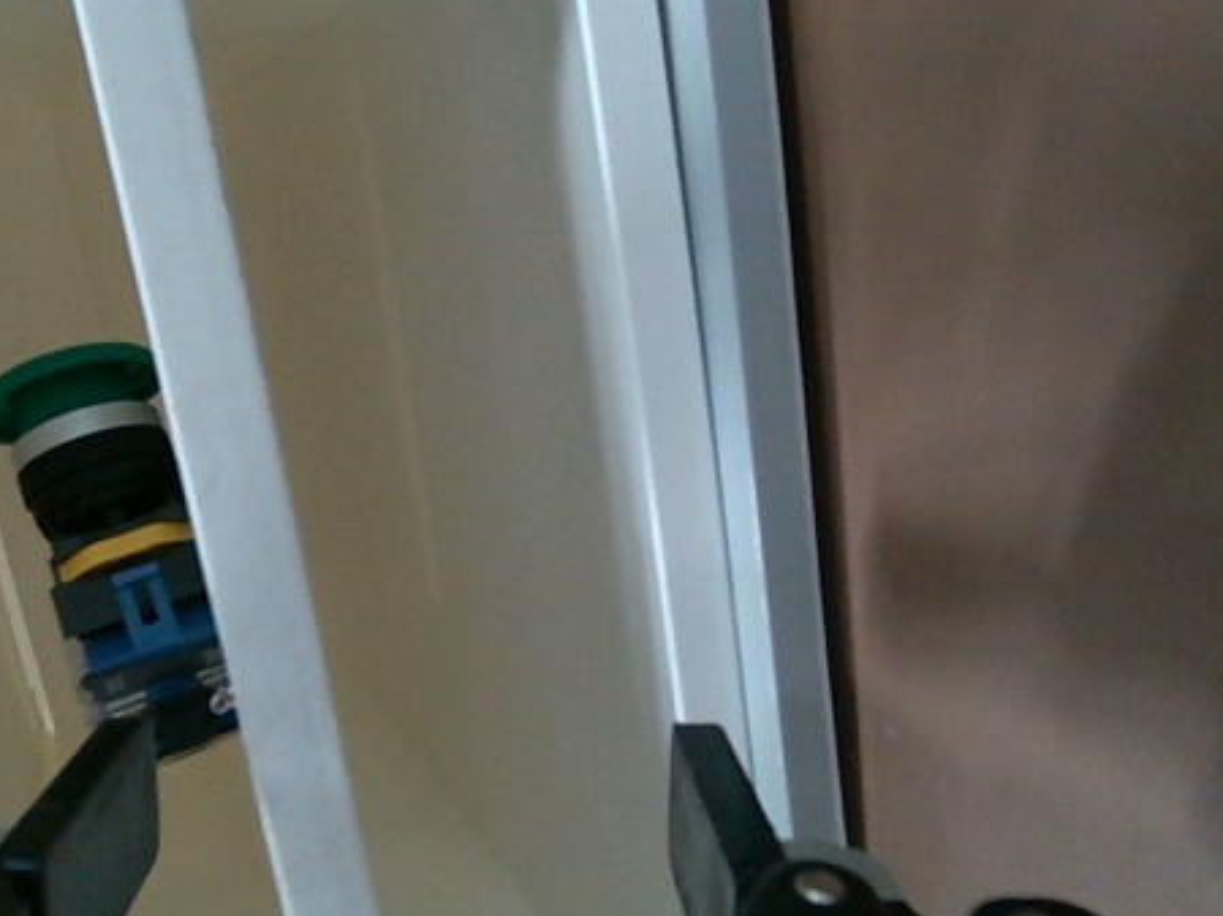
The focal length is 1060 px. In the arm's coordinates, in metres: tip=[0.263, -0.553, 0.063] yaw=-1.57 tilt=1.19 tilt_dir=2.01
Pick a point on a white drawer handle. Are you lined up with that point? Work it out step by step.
White drawer handle: pixel (183, 414)
Spot straight below the gripper: (652, 707)
Gap right in the image ≈ -0.005 m
Gap up in the image ≈ 0.072 m
Image right, in the arm's axes = (cos(yaw), sin(yaw)) = (cos(-1.57), sin(-1.57)) = (0.001, -1.000)
Image up, in the arm's axes = (-sin(yaw), cos(yaw)) = (1.000, 0.001)
Move = gap right × image right + gap up × image up = -0.005 × (0.001, -1.000) + 0.072 × (1.000, 0.001) = (0.072, 0.005) m
Goal = tip + move = (0.263, -0.553) + (0.072, 0.005) = (0.335, -0.548) m
Length of the move = √(0.072² + 0.005²) = 0.072 m
Lined up (within 0.02 m)? 0.072 ≥ 0.02, so no
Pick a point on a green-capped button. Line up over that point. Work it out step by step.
Green-capped button: pixel (115, 536)
Spot straight below the gripper: (652, 707)
Gap right in the image ≈ -0.056 m
Gap up in the image ≈ 0.024 m
Image right, in the arm's axes = (cos(yaw), sin(yaw)) = (cos(-1.57), sin(-1.57)) = (0.001, -1.000)
Image up, in the arm's axes = (-sin(yaw), cos(yaw)) = (1.000, 0.001)
Move = gap right × image right + gap up × image up = -0.056 × (0.001, -1.000) + 0.024 × (1.000, 0.001) = (0.024, 0.056) m
Goal = tip + move = (0.263, -0.553) + (0.024, 0.056) = (0.287, -0.497) m
Length of the move = √(0.024² + 0.056²) = 0.061 m
Lined up already (within 0.02 m)? 0.061 ≥ 0.02, so no
